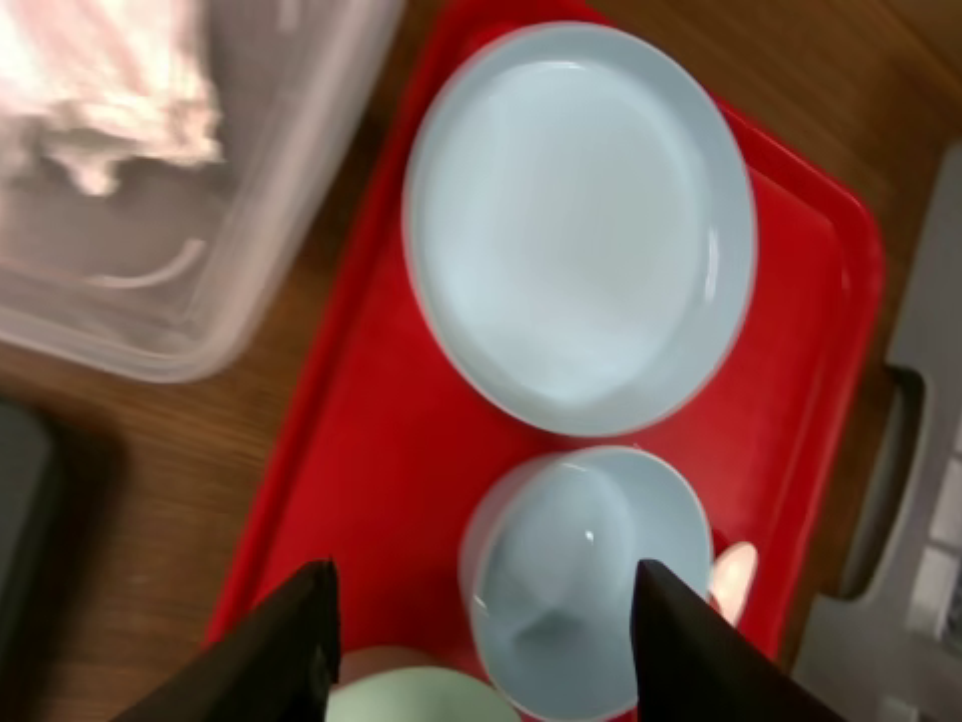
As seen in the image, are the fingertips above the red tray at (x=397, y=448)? No.
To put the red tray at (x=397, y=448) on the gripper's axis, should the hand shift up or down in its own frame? Down.
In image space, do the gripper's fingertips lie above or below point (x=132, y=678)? Above.
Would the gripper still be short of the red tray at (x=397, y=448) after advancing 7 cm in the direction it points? Yes
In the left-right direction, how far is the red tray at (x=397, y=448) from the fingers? 1.6 in left.
